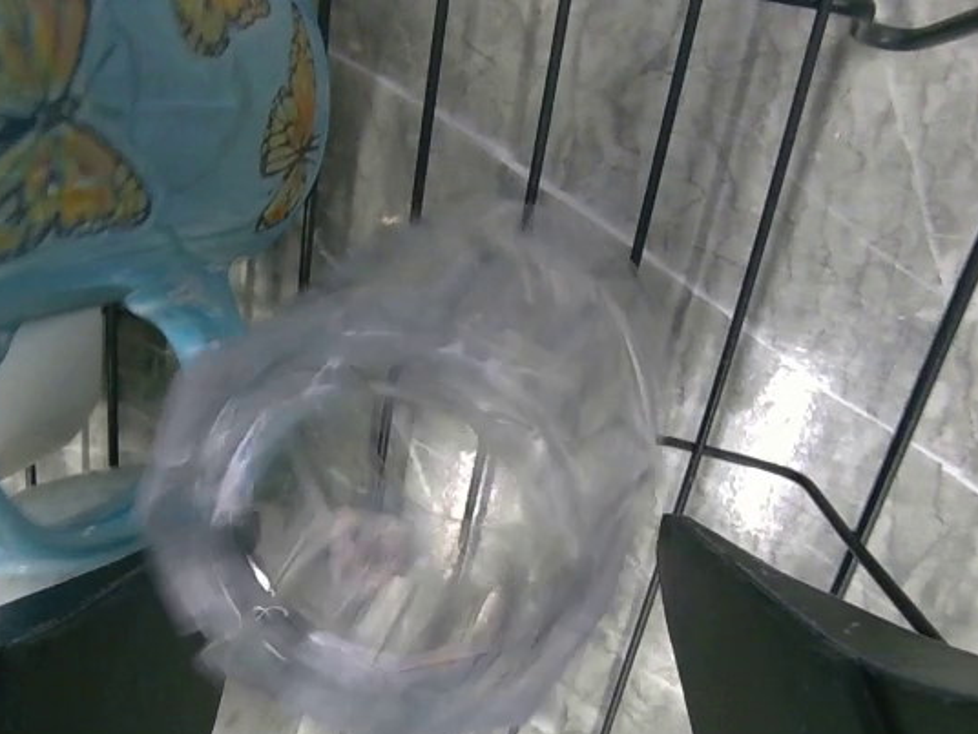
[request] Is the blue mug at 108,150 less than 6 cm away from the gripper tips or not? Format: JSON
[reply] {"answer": false}
